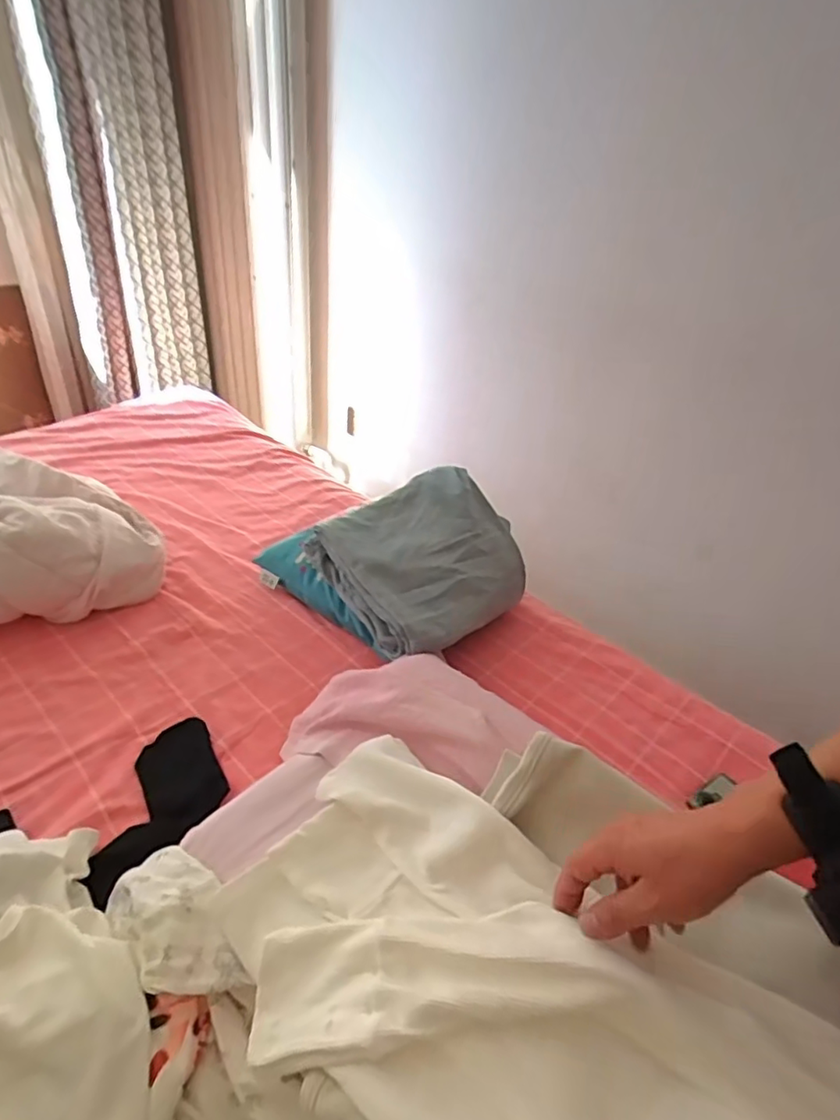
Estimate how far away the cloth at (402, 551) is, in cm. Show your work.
Edges: (348, 608), (503, 517)
True size ≈ 26.8 cm
Size in pixels = √((503 - 348)² + (608 - 517)²) = 180 px
Focal length ≈ 580 px
Depth = focal length × true size / size in pixels = 580 × 26.8 / 180 = 86.4 cm
